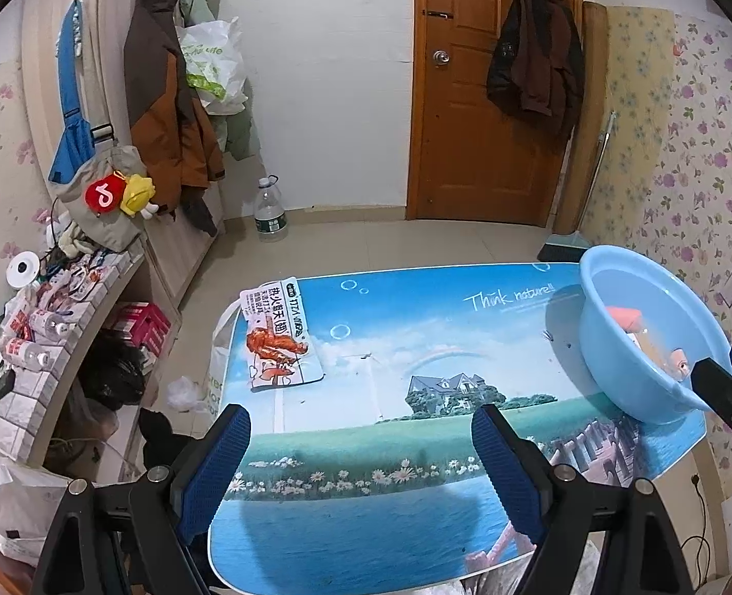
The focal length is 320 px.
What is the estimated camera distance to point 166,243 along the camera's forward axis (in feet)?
3.18

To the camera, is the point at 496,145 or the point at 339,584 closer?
the point at 339,584

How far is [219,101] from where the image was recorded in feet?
2.56

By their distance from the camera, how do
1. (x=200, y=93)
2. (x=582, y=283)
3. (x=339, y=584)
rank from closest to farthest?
1. (x=339, y=584)
2. (x=582, y=283)
3. (x=200, y=93)

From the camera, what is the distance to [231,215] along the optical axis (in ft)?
5.19

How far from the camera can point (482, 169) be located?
149.2 centimetres

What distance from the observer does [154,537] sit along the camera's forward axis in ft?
0.13

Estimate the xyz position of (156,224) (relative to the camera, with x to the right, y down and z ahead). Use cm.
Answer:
(-71.2, -26.6, 88.8)

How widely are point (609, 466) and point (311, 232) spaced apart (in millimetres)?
1559

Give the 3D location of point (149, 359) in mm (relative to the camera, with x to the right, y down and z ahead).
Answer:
(-718, 191, 849)

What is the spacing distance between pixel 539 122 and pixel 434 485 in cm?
160.6

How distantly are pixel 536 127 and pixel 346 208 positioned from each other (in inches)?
44.23

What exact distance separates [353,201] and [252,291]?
4.418 ft

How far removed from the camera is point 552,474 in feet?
0.21

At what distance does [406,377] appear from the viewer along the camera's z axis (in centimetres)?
28.9

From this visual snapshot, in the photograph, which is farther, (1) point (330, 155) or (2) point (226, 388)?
(1) point (330, 155)

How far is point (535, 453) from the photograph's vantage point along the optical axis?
0.07m

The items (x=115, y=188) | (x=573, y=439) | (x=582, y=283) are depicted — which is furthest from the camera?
(x=115, y=188)

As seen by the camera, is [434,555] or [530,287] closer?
[434,555]

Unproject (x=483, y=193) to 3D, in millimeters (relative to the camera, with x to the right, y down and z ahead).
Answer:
(647, -579, 1589)

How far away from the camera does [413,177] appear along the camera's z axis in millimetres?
1523

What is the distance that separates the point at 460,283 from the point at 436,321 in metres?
0.08
